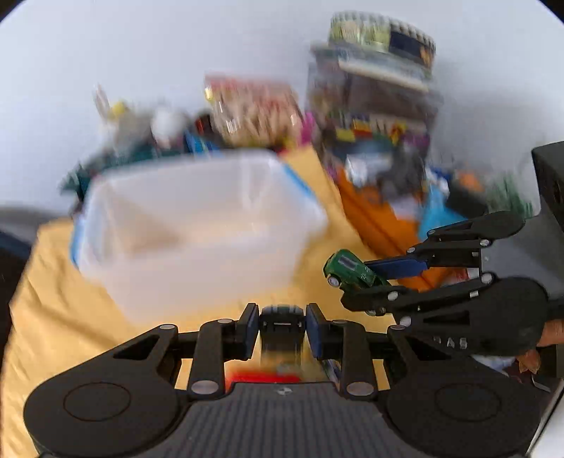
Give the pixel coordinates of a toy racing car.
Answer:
(282, 319)

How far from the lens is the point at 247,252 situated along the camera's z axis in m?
0.278

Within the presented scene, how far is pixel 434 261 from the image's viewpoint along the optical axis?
0.189 metres

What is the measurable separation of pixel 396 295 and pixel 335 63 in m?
0.500

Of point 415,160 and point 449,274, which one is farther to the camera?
point 415,160

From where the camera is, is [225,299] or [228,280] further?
[225,299]

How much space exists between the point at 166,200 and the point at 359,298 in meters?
0.311

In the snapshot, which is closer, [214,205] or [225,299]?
[225,299]

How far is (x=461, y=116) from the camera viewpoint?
50.7cm

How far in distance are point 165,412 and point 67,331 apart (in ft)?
1.108

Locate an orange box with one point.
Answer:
(370, 218)

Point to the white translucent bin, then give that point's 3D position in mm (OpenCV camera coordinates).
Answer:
(197,246), at (-78, -4, 234)

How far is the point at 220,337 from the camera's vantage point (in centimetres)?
8.9

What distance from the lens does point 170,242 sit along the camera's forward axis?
0.414 meters

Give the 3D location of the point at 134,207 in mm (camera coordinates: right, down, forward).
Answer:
(-220, -64, 343)

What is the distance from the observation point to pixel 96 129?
1.783 ft

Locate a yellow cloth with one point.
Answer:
(53, 317)

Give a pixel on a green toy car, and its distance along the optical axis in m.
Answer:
(343,265), 0.208 m

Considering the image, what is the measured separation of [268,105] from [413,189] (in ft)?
1.224

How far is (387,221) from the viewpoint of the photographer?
1.460 feet

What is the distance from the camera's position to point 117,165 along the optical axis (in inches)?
19.31

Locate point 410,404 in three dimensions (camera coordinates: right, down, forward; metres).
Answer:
(0.031, 0.037, 0.050)
